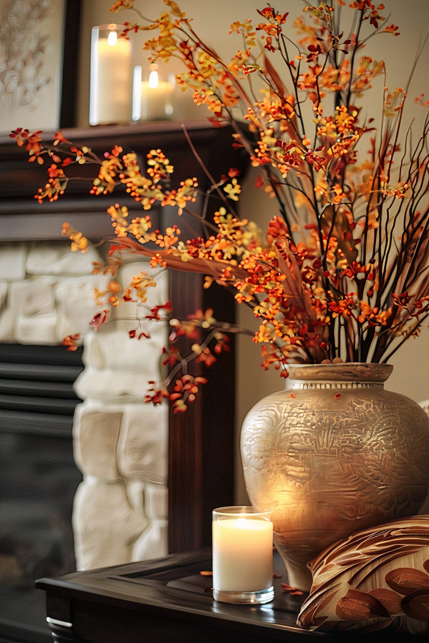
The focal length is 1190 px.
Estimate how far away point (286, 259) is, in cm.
184.8
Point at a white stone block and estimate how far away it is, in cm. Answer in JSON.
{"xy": [121, 362], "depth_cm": 243.4}
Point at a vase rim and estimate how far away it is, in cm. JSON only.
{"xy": [341, 371], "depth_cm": 183.1}
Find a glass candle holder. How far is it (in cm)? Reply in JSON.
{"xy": [110, 76], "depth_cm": 241.4}
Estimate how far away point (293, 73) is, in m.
2.317
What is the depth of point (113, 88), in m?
2.415
